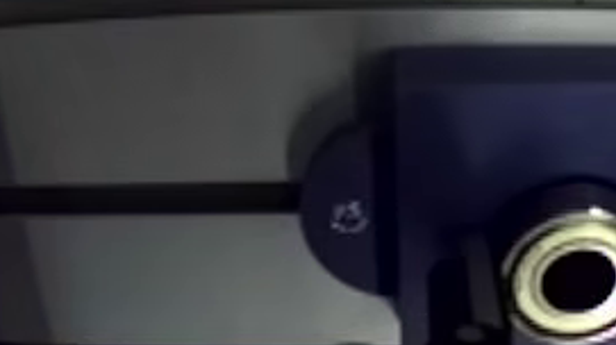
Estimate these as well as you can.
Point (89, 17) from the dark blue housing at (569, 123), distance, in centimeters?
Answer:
10.9
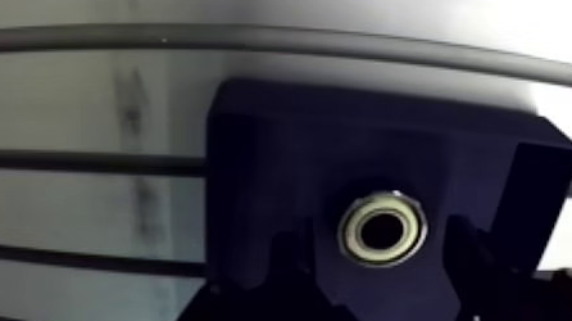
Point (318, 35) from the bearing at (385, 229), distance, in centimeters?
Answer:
7.4
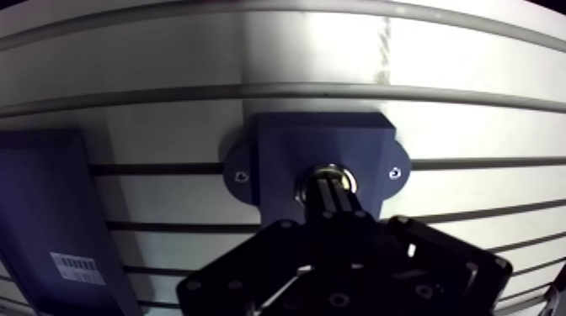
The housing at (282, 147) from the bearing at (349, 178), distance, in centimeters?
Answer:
4.1
